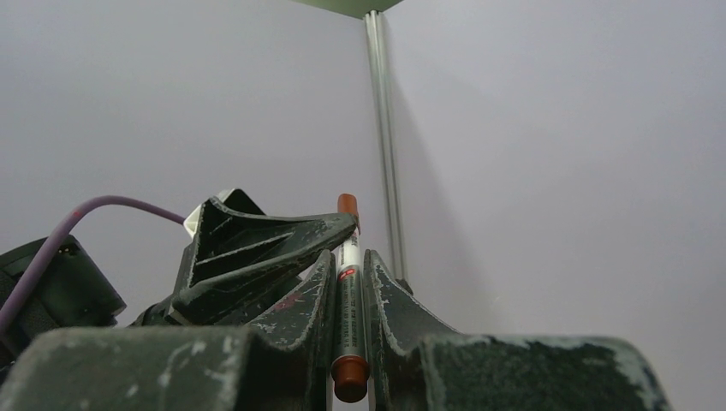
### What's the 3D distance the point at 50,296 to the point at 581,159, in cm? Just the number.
71.2

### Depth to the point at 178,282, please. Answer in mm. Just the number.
183

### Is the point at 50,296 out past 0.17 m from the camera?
yes

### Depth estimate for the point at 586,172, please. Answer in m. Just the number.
0.629

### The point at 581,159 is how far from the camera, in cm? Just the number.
63.3

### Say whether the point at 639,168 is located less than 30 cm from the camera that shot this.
no

